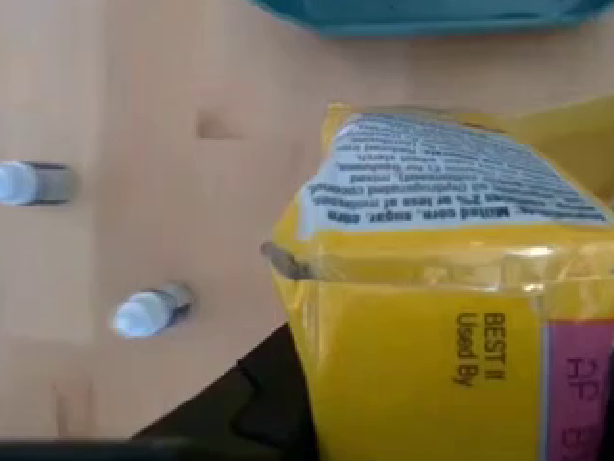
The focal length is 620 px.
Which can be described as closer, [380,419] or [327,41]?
[380,419]

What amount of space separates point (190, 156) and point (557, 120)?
164 millimetres

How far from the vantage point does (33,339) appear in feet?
1.02

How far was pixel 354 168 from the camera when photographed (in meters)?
0.08

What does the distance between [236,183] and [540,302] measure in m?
0.23

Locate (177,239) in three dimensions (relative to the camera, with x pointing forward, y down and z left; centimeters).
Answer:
(29.4, 0.4, 5.8)

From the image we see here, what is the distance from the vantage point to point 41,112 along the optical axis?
0.30 metres

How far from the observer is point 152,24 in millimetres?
291

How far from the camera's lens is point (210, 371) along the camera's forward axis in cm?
29.5

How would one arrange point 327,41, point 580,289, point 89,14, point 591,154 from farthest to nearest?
point 89,14
point 327,41
point 591,154
point 580,289

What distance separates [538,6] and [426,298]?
233mm

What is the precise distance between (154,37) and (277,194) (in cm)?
9.2

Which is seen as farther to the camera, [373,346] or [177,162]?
[177,162]

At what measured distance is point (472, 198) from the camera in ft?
0.23

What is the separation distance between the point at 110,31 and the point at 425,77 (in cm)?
14.6

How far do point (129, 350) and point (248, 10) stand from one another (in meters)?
0.17

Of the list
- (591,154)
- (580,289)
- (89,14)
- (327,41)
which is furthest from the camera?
(89,14)

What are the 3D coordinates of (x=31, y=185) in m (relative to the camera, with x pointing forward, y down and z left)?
(0.275, -0.019, 0.114)

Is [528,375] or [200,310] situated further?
[200,310]

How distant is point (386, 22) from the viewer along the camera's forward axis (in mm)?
266

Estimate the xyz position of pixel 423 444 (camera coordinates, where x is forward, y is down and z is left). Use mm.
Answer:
(64, 22, -12)

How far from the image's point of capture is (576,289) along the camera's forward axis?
0.06m

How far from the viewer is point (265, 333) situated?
28.8 centimetres
